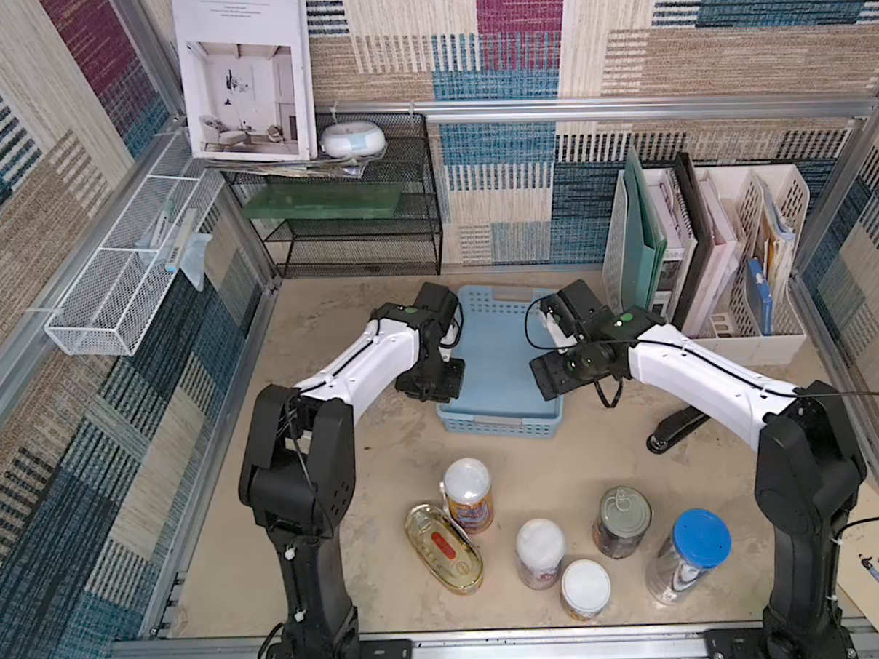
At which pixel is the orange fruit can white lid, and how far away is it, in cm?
(586, 584), 75.9 cm
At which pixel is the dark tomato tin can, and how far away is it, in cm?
(625, 516), 78.4 cm
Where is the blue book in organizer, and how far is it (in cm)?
(755, 268), 97.6 cm
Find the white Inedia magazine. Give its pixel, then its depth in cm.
(249, 76), 79.4 cm
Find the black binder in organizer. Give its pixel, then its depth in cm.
(687, 172), 93.9 cm
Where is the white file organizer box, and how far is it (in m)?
(721, 246), 0.838 m
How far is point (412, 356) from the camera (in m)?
0.684
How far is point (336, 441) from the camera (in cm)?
54.8
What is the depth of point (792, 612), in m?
0.633
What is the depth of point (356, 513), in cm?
88.8
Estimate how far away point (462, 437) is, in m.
0.956
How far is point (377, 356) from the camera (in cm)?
61.5
